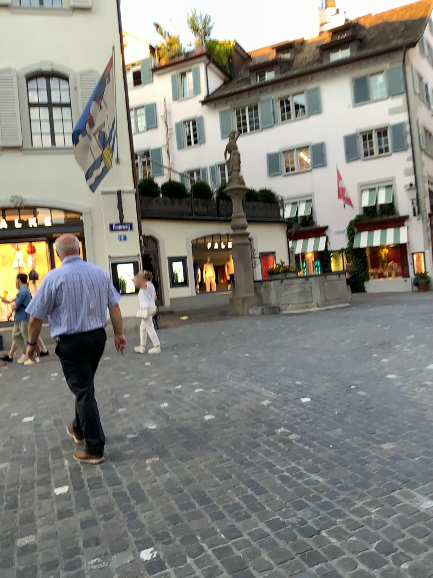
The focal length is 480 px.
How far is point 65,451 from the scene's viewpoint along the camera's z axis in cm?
384

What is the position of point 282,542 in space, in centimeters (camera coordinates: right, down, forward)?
(33, 127, 236)

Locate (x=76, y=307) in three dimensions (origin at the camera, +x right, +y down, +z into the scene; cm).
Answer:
(-102, 18, 353)

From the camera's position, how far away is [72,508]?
9.37ft

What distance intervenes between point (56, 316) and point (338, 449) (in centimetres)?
223

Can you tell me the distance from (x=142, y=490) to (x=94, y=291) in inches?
56.3

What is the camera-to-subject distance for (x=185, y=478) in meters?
3.10

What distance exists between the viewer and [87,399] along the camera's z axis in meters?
3.55

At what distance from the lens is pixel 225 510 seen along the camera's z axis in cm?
268

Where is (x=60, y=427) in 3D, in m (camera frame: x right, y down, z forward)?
(-1.44, 1.34, 4.48)

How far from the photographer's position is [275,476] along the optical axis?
3.03 metres

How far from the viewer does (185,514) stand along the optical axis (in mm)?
2670

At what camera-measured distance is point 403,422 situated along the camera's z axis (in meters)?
3.79

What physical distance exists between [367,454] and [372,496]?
0.58 metres

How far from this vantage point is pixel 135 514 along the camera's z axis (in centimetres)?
272

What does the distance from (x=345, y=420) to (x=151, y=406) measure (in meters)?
1.92
